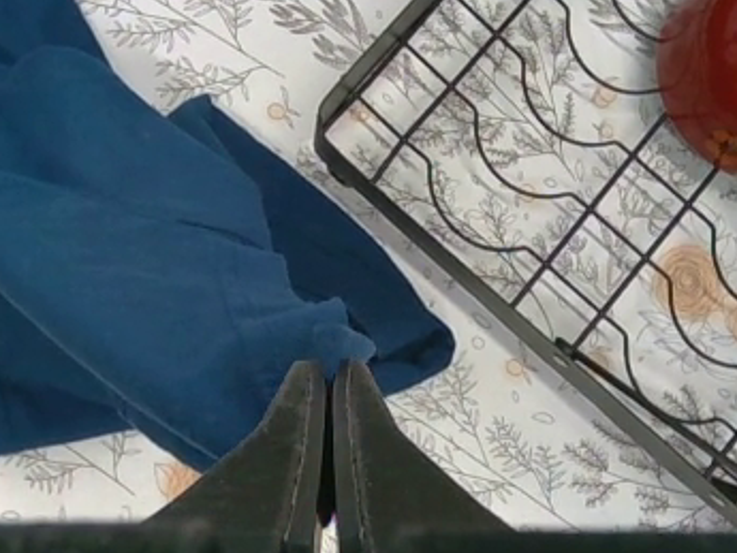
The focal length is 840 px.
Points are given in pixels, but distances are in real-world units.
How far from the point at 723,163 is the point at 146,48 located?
0.292 metres

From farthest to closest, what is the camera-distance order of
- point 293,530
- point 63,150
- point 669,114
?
1. point 669,114
2. point 63,150
3. point 293,530

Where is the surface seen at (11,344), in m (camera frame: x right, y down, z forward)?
(-0.164, 0.031, 0.380)

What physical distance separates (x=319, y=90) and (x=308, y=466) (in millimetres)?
354

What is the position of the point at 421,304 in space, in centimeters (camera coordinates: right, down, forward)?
(2.5, 1.3, 39.7)

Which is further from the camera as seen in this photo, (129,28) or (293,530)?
(129,28)

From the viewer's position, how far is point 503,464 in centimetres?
42.5

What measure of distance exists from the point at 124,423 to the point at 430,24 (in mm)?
254

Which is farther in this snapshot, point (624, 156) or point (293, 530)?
point (624, 156)

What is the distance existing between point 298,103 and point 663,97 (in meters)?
0.182

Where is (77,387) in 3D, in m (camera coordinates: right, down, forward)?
(-0.135, 0.052, 0.386)

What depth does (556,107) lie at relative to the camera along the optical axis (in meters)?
0.440

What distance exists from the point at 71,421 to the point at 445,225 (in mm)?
206

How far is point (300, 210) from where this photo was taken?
404 millimetres

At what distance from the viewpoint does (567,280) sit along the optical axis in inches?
16.03

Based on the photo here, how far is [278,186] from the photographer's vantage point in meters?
0.405

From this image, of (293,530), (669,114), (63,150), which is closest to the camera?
(293,530)

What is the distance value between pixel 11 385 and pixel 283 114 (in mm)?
185

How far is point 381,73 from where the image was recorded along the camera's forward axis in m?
0.431

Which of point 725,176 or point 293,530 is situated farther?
point 725,176

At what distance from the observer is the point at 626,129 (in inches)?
17.41

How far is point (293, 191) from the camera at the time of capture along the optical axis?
406 millimetres

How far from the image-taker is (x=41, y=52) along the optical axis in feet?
1.307
